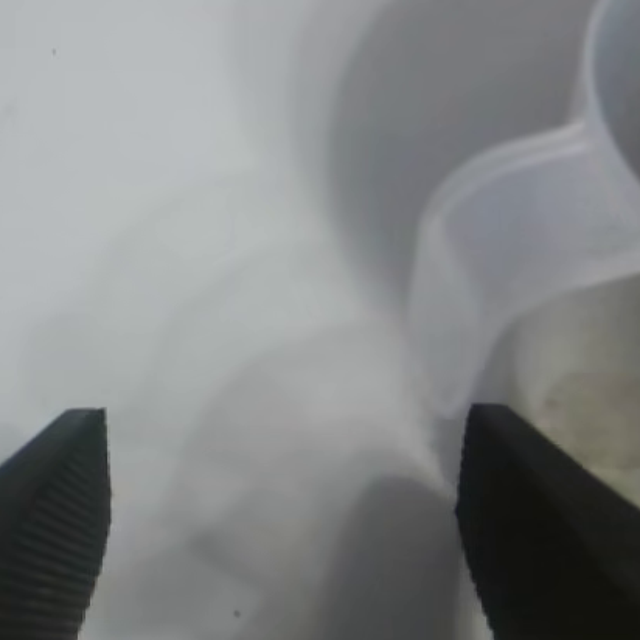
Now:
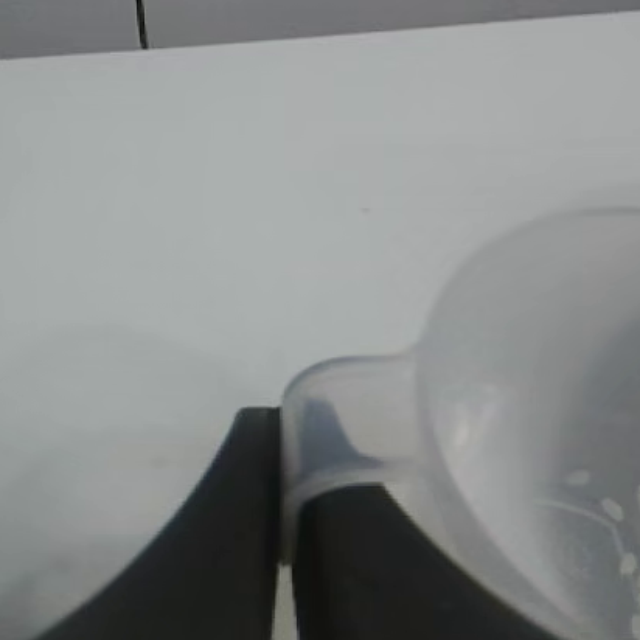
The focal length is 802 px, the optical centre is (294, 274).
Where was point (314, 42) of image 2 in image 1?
out of view
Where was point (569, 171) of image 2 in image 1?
out of view
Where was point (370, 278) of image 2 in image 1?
out of view
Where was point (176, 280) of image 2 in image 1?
out of view
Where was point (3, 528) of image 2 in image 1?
out of view
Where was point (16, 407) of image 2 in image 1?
out of view
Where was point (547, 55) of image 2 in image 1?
out of view
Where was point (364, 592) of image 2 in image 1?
on the gripper
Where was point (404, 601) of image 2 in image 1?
on the gripper
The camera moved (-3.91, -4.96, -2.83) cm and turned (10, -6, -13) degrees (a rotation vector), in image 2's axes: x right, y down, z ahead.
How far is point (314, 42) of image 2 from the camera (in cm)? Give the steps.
Same point in image 1: out of view, so can't triangulate
Estimated depth ≈ 41.7 cm
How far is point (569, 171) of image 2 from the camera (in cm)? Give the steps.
Same point in image 1: out of view, so can't triangulate
Estimated depth ≈ 33.7 cm
